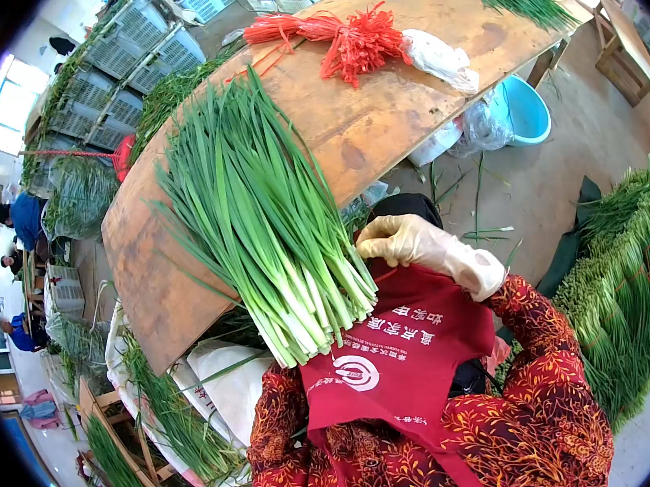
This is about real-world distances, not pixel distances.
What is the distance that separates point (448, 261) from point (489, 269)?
0.051 metres

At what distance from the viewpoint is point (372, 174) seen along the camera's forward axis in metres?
0.313

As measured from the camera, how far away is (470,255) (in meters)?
0.240

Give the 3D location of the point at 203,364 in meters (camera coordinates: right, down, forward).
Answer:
(-0.253, 0.247, 0.424)

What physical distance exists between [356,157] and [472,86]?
0.727 feet

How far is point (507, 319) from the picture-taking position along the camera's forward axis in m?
0.244

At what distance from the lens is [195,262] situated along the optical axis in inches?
14.92

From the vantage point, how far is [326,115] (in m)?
0.338

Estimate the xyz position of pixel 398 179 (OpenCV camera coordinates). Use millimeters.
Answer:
(240, -212, 785)

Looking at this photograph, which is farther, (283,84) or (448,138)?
(448,138)

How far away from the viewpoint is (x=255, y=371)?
40.7 cm

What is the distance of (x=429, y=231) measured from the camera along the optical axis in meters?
0.260

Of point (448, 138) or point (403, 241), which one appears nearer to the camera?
point (403, 241)

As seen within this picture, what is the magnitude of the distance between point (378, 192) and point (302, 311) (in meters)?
0.581

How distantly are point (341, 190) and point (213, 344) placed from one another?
0.409 meters

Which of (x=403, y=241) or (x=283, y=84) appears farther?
(x=283, y=84)

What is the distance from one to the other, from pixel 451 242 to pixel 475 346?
0.205m

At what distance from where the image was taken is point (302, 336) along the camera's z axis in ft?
0.653

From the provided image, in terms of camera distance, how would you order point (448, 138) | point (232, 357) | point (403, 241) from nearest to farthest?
1. point (403, 241)
2. point (232, 357)
3. point (448, 138)

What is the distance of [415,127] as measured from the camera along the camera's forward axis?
0.303 metres

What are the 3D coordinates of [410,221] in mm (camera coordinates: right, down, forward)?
(97, -25, 272)

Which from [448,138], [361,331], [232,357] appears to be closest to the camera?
[361,331]

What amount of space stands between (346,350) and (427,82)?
1.377 feet
